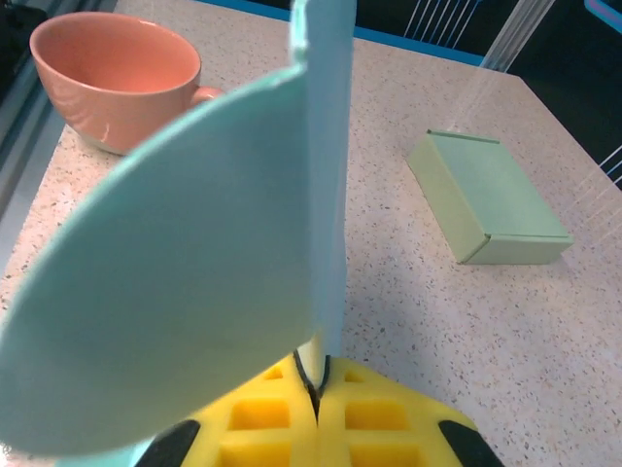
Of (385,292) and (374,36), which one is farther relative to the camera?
(374,36)

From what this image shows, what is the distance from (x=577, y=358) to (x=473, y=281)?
105mm

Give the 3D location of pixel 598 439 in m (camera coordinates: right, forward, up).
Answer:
(0.212, 0.280, -0.150)

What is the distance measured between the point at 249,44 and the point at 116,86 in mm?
239

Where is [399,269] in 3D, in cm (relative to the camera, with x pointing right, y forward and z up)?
(7.6, 33.2, -2.8)

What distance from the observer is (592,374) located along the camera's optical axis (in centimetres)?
31.7

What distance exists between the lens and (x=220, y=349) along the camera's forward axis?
63mm

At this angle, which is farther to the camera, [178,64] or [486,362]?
[178,64]

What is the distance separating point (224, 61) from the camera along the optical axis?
18.49 inches

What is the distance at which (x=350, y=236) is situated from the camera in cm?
34.0

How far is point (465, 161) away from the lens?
397 millimetres

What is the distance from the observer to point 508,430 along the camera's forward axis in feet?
0.868

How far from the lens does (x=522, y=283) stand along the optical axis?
36.4 centimetres

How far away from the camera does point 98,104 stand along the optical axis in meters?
0.261

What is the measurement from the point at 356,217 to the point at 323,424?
0.995 ft

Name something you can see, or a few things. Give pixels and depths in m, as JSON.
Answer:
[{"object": "folded pale green box", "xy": [486, 199], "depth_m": 0.364}, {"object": "pink cup", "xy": [117, 73], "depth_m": 0.336}]

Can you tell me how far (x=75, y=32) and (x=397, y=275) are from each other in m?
0.329

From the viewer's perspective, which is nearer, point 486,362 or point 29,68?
point 486,362
